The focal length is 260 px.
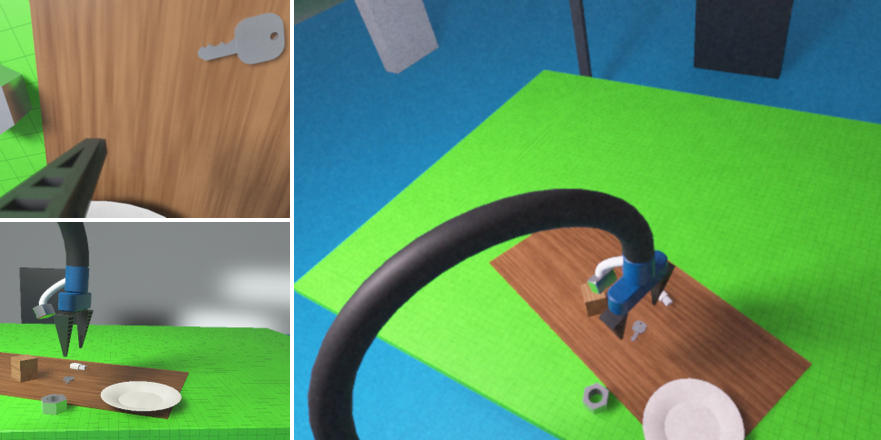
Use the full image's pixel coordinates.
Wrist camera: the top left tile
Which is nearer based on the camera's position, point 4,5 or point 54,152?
point 4,5

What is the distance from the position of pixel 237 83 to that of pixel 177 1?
0.175ft

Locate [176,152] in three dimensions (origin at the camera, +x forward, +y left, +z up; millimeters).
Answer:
(166, -20, -28)

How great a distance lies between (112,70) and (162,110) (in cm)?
3.6

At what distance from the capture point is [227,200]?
0.178m

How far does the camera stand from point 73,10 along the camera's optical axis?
0.444ft

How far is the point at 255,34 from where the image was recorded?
4.98 inches

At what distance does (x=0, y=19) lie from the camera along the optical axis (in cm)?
14.4

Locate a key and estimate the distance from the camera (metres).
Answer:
(250, 40), 0.128 metres

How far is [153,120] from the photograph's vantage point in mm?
157

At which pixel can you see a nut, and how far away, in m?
(2, 94), 0.141 m

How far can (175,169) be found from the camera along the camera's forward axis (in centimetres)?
17.1

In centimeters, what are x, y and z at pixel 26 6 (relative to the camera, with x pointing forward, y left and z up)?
(14.0, 6.1, 5.3)

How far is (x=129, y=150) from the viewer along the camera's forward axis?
0.554 ft

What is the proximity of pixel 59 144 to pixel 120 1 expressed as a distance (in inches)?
3.78

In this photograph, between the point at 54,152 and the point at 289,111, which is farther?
the point at 54,152

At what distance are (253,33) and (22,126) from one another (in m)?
0.147

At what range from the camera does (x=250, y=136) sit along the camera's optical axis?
0.155 metres
